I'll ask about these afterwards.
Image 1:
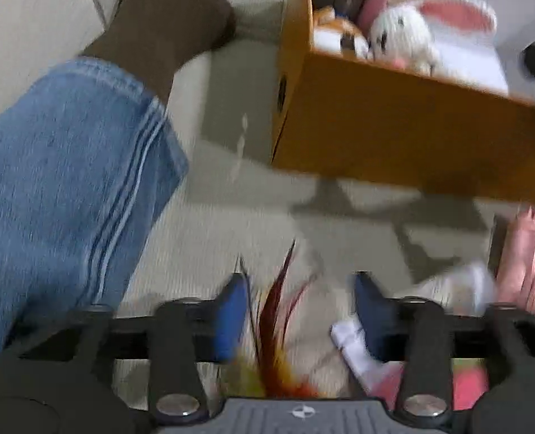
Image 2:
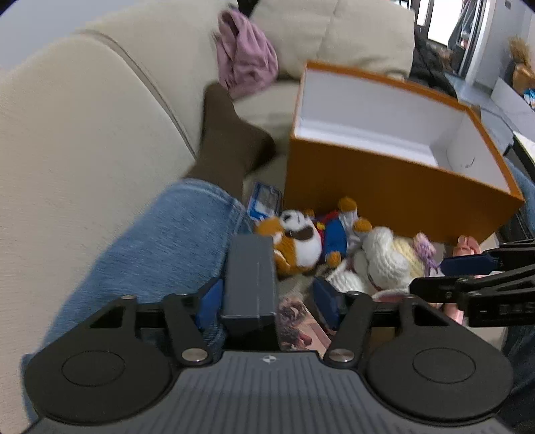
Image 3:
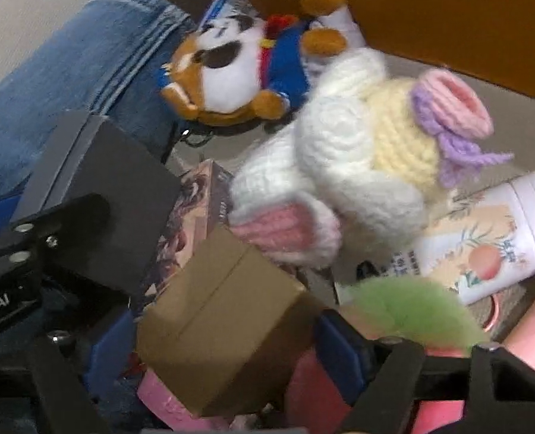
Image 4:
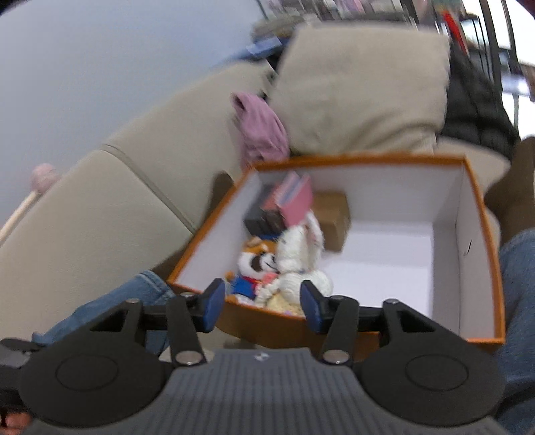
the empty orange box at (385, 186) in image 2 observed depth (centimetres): 21.3
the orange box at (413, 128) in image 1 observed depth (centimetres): 24.1
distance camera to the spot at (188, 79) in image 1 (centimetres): 33.9
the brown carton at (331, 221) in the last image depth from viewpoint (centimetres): 29.5
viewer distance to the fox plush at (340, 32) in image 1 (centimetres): 28.6
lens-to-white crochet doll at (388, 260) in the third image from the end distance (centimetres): 20.5
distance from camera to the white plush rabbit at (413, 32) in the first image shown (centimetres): 27.4
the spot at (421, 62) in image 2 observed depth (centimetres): 53.1
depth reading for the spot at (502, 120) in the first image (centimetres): 22.5
